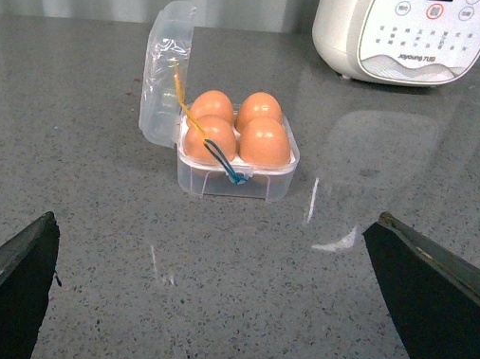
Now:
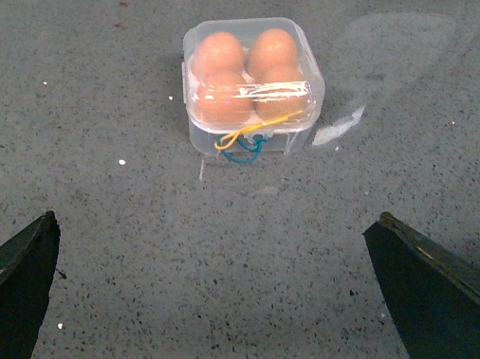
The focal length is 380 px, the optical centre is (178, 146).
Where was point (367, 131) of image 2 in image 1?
[348, 191]
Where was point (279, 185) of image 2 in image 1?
[258, 225]
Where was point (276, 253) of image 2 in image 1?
[248, 282]
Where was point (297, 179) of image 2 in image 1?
[276, 222]
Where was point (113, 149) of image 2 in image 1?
[105, 181]
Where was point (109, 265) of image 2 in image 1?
[79, 275]
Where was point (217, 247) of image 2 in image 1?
[189, 271]
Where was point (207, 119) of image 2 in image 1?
[192, 155]
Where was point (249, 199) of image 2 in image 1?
[226, 234]
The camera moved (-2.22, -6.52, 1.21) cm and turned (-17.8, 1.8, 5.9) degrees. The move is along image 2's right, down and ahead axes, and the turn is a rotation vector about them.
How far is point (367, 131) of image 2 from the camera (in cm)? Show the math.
Match in image 1: (348, 191)
Lens distortion: small
Corrected for the turn = (348, 191) rotated by (17.8, -1.8, -5.9) degrees = (334, 55)
Parallax in y = 55 − 131 = -76 px
Pixels from centre = 55 − 146 = -91 px
Depth = (focal length × move down − pixels from centre × move ahead) ÷ parallax = (380 × (-6.52) − (-91) × 1.21) ÷ (-76) = (-2477.6 − (-110.11)) ÷ (-76) = -2367.49 ÷ (-76) = 31.2 cm
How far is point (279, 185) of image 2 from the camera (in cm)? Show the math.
Match in image 1: (258, 225)
Lens distortion: small
Corrected for the turn = (258, 225) rotated by (17.8, -1.8, -5.9) degrees = (246, 98)
Parallax in y = 98 − 185 = -87 px
Pixels from centre = 98 − 146 = -48 px
Depth = (focal length × move down − pixels from centre × move ahead) ÷ parallax = (380 × (-6.52) − (-48) × 1.21) ÷ (-87) = (-2477.6 − (-58.08)) ÷ (-87) = -2419.52 ÷ (-87) = 27.8 cm
